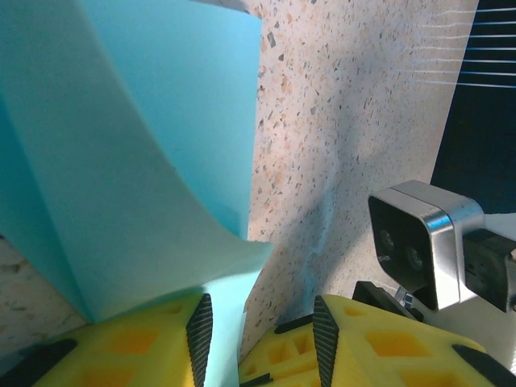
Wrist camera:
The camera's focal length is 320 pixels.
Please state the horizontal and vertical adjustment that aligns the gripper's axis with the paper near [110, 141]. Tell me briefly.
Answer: Roughly 3.0cm to the left and 5.4cm up.
